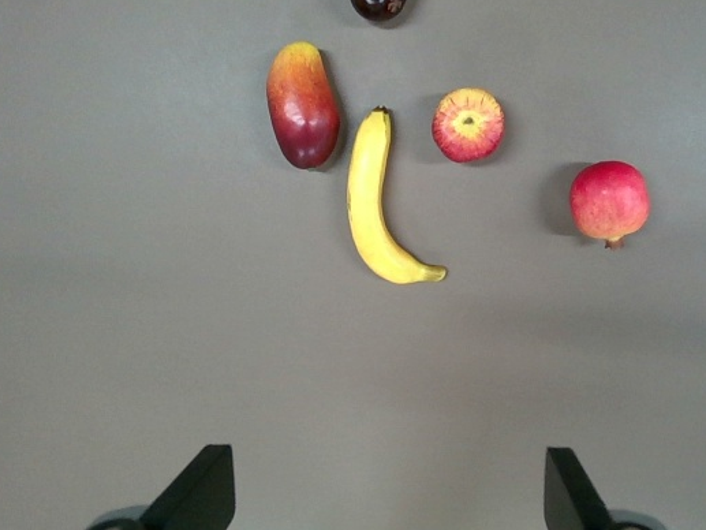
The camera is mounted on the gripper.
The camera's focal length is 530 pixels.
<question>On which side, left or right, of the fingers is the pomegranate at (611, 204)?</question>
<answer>right</answer>
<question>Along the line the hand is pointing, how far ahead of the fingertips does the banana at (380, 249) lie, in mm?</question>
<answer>398</answer>
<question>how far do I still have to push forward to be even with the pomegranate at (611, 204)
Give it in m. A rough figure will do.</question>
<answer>0.34</answer>
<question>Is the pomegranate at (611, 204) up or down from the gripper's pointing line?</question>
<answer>up</answer>
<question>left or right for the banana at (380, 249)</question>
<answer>left</answer>
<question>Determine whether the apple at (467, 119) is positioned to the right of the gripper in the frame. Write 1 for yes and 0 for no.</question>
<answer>1</answer>
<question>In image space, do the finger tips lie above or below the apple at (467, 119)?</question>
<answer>below</answer>
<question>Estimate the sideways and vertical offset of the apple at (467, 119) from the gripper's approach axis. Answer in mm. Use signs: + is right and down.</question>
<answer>[52, -178]</answer>
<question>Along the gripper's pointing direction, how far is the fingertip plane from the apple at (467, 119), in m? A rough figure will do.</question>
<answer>0.35</answer>
